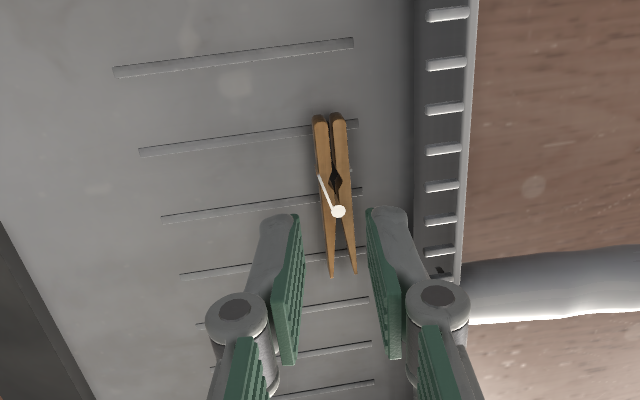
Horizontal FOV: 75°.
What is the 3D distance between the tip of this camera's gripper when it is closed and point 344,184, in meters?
0.04

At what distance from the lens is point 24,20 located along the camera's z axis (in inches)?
5.33

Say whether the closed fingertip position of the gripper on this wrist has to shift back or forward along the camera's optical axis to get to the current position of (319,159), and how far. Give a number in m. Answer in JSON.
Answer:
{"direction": "forward", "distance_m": 0.025}

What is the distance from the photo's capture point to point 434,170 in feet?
0.50

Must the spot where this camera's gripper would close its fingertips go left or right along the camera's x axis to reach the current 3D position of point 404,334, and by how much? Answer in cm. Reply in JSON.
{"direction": "right", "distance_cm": 1.9}

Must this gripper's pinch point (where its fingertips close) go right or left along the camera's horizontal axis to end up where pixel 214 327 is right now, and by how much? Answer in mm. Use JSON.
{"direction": "left", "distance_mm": 29}

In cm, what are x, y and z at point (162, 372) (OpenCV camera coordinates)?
(-8.0, 8.8, 21.2)

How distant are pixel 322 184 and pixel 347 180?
0.01m

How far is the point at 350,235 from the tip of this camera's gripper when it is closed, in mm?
43

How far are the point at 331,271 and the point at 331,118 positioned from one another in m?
0.07

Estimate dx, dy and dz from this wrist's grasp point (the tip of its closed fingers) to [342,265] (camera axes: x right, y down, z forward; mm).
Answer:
(5, 10, 61)

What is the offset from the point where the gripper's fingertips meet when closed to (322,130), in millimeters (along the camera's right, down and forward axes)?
(-4, -47, 19)

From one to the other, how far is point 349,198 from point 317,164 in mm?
19

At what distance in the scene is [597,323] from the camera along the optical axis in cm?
23.9

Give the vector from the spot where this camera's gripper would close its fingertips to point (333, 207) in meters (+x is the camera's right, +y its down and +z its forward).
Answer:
(0.000, -0.018, 0.034)

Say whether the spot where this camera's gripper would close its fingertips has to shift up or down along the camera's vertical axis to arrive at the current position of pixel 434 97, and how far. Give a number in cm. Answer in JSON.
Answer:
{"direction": "up", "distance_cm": 5.5}

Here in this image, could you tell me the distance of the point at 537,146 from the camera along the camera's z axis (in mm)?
183

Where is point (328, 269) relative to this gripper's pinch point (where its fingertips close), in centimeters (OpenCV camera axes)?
(-0.1, 1.0, 5.5)

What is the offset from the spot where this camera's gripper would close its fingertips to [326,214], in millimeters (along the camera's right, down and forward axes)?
(-2, -15, 36)

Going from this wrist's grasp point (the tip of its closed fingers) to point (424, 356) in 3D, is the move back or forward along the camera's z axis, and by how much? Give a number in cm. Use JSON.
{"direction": "back", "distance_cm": 4.7}
